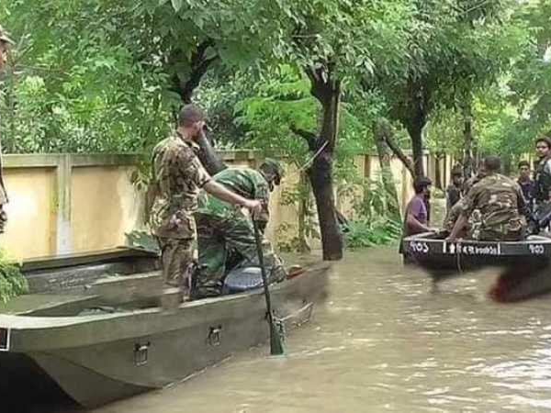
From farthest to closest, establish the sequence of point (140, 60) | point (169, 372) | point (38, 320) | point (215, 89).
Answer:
point (215, 89), point (140, 60), point (169, 372), point (38, 320)

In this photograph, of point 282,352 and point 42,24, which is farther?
point 42,24

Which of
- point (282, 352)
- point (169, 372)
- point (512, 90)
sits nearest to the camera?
point (169, 372)

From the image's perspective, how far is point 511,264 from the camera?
12050mm

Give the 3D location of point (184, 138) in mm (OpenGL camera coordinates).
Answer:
(-740, 554, -8144)

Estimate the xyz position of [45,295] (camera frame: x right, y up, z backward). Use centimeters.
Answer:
(-190, -74, -831)

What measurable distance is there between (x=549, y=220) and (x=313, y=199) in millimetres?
4093

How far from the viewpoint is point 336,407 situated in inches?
276

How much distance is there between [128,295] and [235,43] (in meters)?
3.30

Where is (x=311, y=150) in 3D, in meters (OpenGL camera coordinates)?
(0.55, 0.85, -15.21)

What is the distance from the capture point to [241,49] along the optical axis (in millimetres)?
10330

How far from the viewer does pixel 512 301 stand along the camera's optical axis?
1201cm

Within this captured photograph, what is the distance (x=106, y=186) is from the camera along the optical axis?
467 inches

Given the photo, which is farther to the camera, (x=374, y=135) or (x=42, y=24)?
(x=374, y=135)

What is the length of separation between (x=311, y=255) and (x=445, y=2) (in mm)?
4711

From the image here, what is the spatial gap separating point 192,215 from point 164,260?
0.44 m

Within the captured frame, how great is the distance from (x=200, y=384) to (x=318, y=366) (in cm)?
123

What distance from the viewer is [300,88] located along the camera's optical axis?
49.6 ft

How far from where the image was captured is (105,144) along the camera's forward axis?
12.5 m

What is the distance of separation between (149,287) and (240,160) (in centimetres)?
727

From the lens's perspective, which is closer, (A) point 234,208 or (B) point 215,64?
(A) point 234,208

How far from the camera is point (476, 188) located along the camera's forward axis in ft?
40.0

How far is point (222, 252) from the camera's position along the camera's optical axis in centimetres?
891
